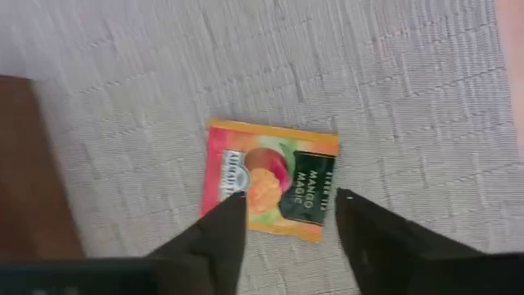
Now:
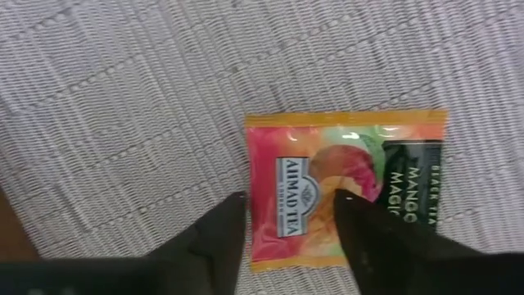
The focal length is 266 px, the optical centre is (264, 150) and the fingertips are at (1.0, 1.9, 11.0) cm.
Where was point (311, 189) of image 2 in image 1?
[244, 174]
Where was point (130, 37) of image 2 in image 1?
[148, 60]
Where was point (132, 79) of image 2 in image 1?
[145, 85]
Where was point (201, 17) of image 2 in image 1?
[192, 55]
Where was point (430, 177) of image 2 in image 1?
[324, 179]
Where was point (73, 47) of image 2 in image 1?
[111, 59]
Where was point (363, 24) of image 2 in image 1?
[293, 73]
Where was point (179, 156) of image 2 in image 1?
[166, 139]
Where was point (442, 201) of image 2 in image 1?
[331, 197]
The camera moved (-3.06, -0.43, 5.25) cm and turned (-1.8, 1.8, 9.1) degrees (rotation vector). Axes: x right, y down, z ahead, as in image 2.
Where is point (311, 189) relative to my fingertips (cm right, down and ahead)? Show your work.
Same point in image 1: (244, 174)
Lens distortion: small
Corrected for the turn = (244, 174) rotated by (1.8, -1.8, -9.1) degrees = (239, 169)
Shift in x = 239 − 311 = -72 px
Pixels from centre = 239 − 264 = -25 px
Depth = (focal length × move right − pixels from centre × move ahead) ÷ shift = (266 × (-3.06) − (-25) × 5.25) ÷ (-72) = (-813.96 − (-131.25)) ÷ (-72) = -682.71 ÷ (-72) = 9.5 cm
Right of the camera = (x − centre x) × depth ÷ focal length = (311 − 264) × 9.5 ÷ 266 = 1.7 cm
Down from the camera = (y − centre y) × depth ÷ focal length = (189 − 150) × 9.5 ÷ 266 = 1.4 cm
Offset = (right, down, depth) − fingertips = (1.7, 1.4, 9.5) − (1.0, 1.9, 11.0) = (0.7, -0.5, -1.5) cm
Would the fingertips close on that exact spot? yes
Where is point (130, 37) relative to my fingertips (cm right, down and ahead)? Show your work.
Same point in image 1: (148, 60)
Lens distortion: small
Corrected for the turn = (148, 60) rotated by (1.8, -1.8, -9.1) degrees = (123, 70)
Shift in y = 70 − 37 = 33 px
Pixels from centre = 70 − 150 = -80 px
Depth = (focal length × move down − pixels from centre × move ahead) ÷ shift = (266 × (-0.43) − (-80) × 5.25) ÷ 33 = (-114.38 − (-420)) ÷ 33 = 305.62 ÷ 33 = 9.3 cm
Right of the camera = (x − centre x) × depth ÷ focal length = (130 − 264) × 9.3 ÷ 266 = -4.7 cm
Down from the camera = (y − centre y) × depth ÷ focal length = (37 − 150) × 9.3 ÷ 266 = -4.0 cm
Offset = (right, down, depth) − fingertips = (-4.7, -4.0, 9.3) − (1.0, 1.9, 11.0) = (-5.7, -5.9, -1.7) cm
Would the fingertips close on that exact spot? no
